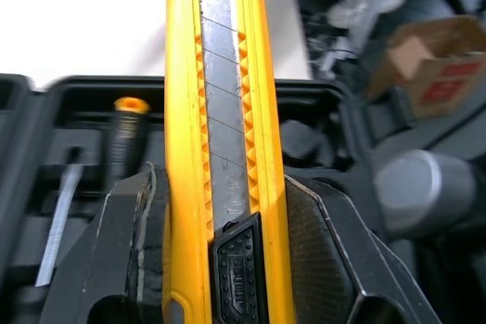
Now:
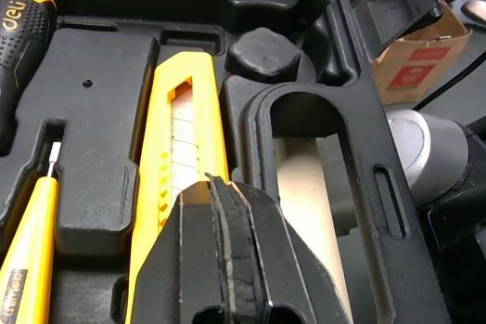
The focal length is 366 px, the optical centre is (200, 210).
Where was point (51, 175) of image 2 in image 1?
hidden
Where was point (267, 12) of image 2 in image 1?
[295, 107]
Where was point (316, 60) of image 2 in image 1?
[332, 143]
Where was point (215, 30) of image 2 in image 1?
hidden
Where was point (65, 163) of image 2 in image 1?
hidden
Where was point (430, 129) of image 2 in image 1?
[438, 168]
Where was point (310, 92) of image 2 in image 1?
[326, 176]
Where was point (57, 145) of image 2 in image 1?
hidden
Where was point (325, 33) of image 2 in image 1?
[336, 125]
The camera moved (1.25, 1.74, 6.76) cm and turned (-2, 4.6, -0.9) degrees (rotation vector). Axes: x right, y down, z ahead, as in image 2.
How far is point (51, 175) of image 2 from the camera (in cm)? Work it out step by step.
In image 1: hidden, so can't triangulate
Depth ≈ 11.9 cm
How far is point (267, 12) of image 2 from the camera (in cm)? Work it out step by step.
In image 1: (295, 107)
Lens distortion: small
Without the rotation = (295, 107) rotated by (2, -4.6, 0.9) degrees = (267, 96)
Disparity in y = 96 − 12 = 84 px
Pixels from centre = 96 − 210 = -114 px
Depth = (focal length × move down − pixels from centre × move ahead) / disparity = (366 × 1.74 − (-114) × 6.76) / 84 = (636.84 − (-770.64)) / 84 = 1407.48 / 84 = 16.8 cm
